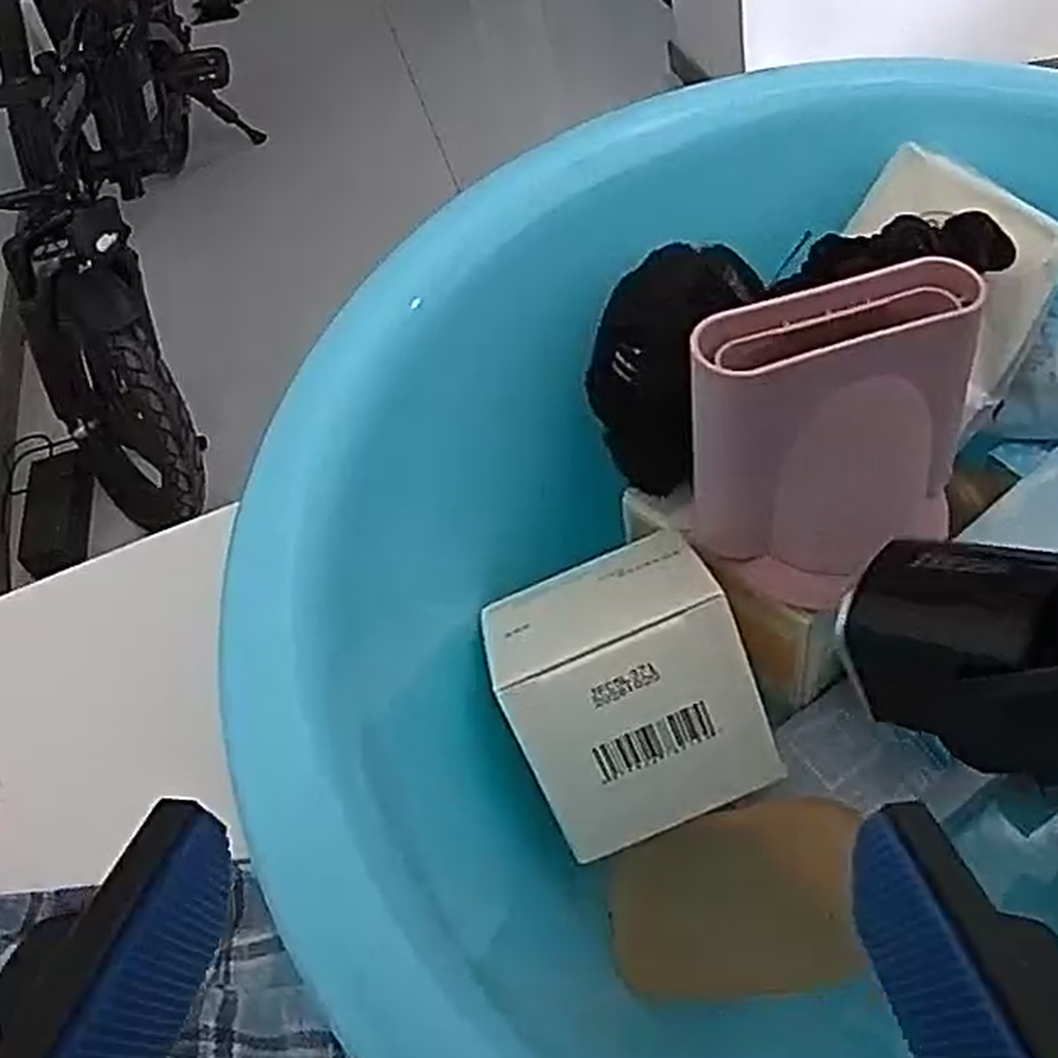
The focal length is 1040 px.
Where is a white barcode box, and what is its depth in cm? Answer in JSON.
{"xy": [630, 692], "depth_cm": 21.4}
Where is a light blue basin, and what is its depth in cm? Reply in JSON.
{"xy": [377, 582], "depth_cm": 19.7}
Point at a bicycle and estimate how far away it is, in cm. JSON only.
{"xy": [73, 161], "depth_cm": 113.0}
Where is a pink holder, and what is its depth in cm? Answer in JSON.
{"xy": [824, 439], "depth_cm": 19.8}
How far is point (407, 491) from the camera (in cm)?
21.1
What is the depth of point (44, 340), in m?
1.100
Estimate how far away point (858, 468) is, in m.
0.204
